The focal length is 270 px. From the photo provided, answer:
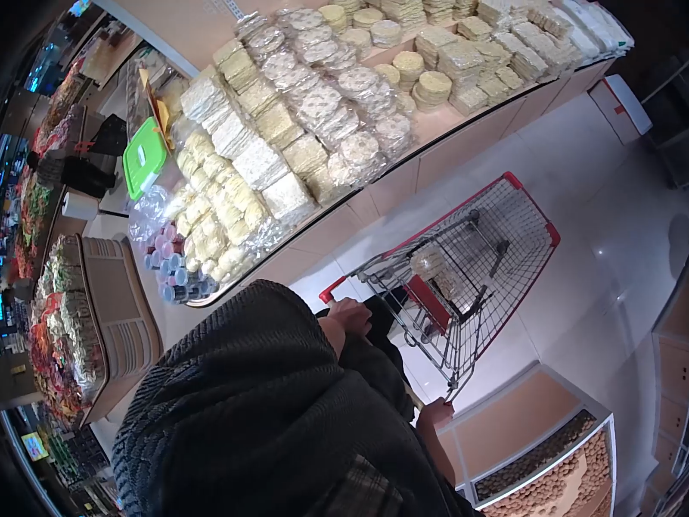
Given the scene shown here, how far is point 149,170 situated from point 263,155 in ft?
1.561

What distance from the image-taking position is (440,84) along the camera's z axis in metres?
0.743

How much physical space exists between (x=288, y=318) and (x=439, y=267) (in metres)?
0.866

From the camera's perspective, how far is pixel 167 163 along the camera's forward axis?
0.777m

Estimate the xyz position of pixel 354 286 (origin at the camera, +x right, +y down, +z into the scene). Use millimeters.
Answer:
(60, 169, 1579)

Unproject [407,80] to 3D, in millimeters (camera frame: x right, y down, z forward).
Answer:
(232, -692, 833)

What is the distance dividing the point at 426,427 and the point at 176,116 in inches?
49.32

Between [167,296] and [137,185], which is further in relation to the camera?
[167,296]

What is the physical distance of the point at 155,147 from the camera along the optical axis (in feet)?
2.327

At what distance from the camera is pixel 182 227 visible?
0.839 meters

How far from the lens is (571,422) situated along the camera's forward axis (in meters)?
0.685

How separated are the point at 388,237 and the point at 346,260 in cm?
34.2

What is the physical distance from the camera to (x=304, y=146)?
0.809m

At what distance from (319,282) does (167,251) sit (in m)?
0.906

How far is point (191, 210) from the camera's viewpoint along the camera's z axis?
834 mm

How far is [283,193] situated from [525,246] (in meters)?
1.044

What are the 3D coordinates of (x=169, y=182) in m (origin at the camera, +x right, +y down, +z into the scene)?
(-0.672, -0.295, 0.817)

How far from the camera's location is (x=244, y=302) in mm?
279

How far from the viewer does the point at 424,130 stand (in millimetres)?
873
